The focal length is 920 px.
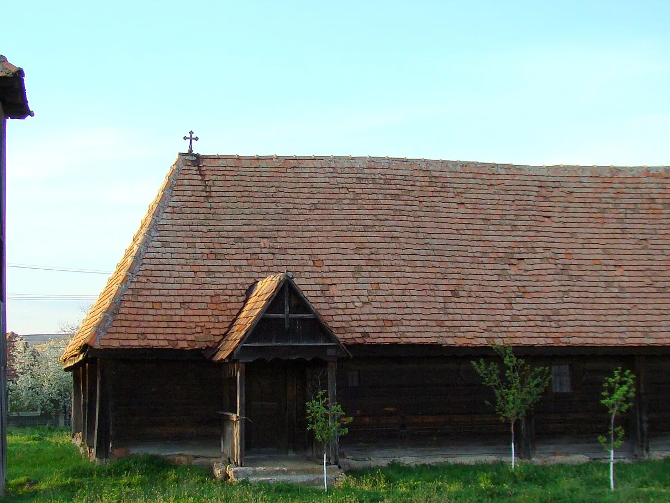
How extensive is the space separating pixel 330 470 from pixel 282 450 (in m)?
2.31

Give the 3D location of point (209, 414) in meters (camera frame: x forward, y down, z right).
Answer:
(19.94, 3.54, -2.74)

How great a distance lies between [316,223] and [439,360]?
183 inches

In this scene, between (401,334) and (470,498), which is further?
(401,334)

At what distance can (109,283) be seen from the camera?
76.0 feet

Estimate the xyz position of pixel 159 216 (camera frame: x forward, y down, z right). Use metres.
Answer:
(21.64, -0.81, -4.14)

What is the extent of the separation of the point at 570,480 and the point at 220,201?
10.5m

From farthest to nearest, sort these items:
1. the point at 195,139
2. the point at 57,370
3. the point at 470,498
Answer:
the point at 57,370
the point at 195,139
the point at 470,498

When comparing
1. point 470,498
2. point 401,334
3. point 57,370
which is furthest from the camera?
point 57,370

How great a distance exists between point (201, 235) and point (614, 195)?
11.4 metres

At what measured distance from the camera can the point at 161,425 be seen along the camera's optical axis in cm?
1971

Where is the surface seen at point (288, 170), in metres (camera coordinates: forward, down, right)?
(23.86, -2.10, -1.22)

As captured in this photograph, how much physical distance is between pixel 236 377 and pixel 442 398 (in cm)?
478

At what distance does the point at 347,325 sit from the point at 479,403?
3646 mm

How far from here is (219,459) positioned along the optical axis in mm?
19403

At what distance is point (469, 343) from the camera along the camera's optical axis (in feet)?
65.2

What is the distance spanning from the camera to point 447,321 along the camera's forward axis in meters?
20.5

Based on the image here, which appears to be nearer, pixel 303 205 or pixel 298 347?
pixel 298 347

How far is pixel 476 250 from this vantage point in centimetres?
2265

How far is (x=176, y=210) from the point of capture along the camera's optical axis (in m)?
22.0

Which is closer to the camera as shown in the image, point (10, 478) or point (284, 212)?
point (10, 478)

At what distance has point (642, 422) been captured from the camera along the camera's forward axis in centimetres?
2119

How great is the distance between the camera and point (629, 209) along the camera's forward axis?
974 inches
